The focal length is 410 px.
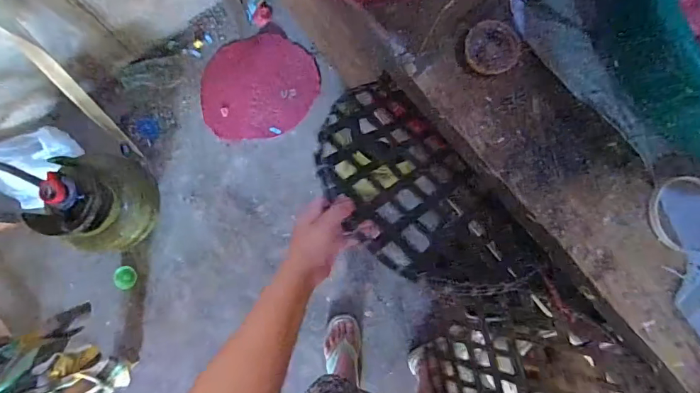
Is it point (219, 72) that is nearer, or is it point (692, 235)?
point (692, 235)

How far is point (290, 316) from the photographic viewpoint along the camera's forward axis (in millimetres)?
440

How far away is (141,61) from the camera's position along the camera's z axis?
1.209 m

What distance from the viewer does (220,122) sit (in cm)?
124.5

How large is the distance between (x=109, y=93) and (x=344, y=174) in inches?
40.26

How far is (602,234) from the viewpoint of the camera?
49.1 centimetres

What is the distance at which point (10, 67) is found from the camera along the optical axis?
0.945 meters

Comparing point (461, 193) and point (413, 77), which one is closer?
point (413, 77)

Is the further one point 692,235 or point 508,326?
point 508,326

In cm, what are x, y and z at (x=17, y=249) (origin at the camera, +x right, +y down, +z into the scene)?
(-101.1, 16.0, 122.3)

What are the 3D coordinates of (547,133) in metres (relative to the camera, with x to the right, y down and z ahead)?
(0.232, -0.074, 0.500)

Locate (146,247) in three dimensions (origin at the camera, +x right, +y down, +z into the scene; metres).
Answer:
(-0.593, 0.147, 1.184)

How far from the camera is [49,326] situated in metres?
0.903

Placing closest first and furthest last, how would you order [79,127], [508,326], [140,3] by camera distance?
[508,326] < [140,3] < [79,127]

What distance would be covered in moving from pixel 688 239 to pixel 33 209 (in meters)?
1.471

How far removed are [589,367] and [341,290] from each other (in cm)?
72.0

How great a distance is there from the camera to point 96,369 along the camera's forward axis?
0.924 m

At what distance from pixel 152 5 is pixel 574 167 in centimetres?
111.2

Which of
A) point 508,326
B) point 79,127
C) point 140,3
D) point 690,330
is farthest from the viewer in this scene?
point 79,127

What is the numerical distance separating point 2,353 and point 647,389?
1.065 metres

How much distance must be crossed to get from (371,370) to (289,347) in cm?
81.5

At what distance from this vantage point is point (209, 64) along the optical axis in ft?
4.140

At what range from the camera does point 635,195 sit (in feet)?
1.627
